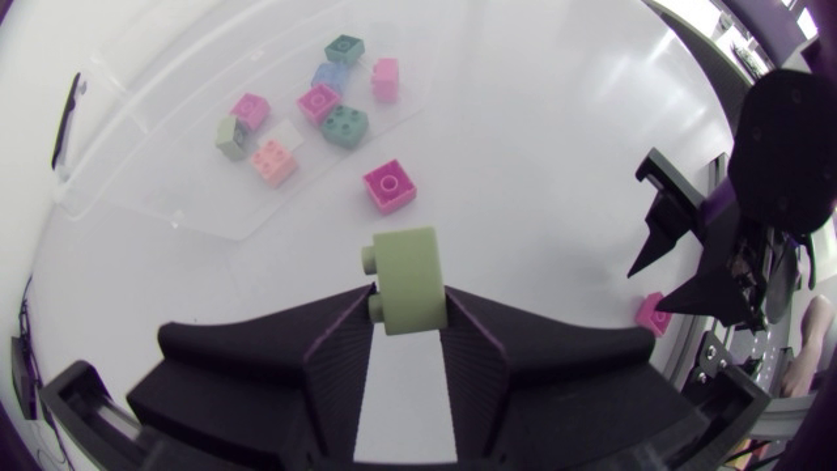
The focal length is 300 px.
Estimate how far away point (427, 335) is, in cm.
21.1
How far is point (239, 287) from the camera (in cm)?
22.3
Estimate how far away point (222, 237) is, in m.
0.237
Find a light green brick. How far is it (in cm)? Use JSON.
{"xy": [408, 278], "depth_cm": 9.1}
